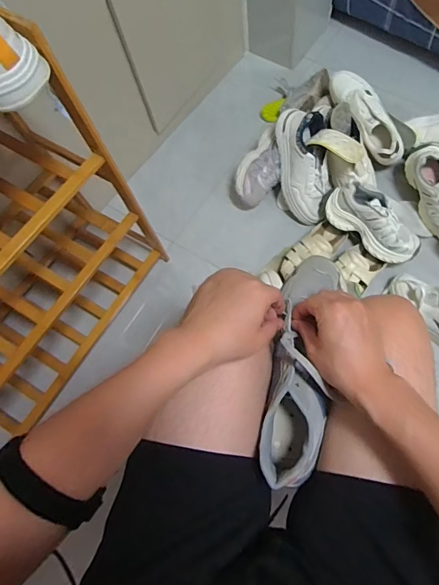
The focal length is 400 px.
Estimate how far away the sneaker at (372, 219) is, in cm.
100.1
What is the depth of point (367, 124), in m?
1.064
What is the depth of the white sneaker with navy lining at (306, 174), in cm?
104.5
